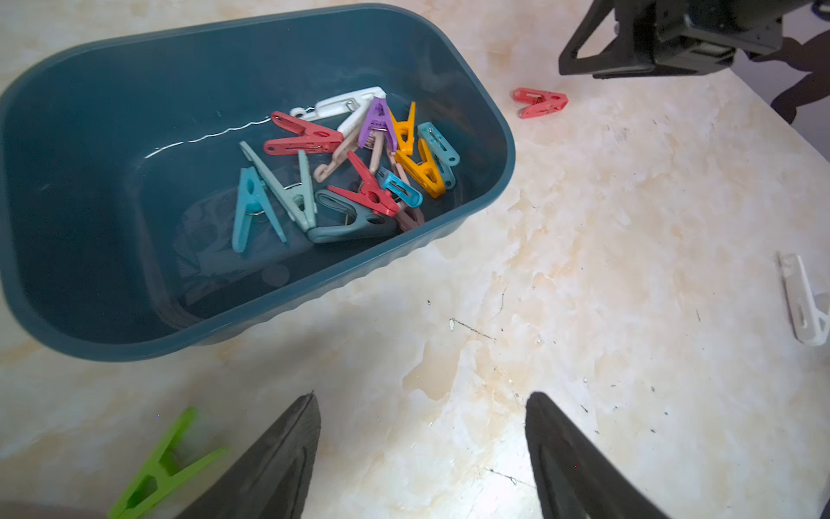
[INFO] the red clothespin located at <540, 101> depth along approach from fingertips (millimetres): 264
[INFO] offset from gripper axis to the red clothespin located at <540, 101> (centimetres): right: 13, up: 8
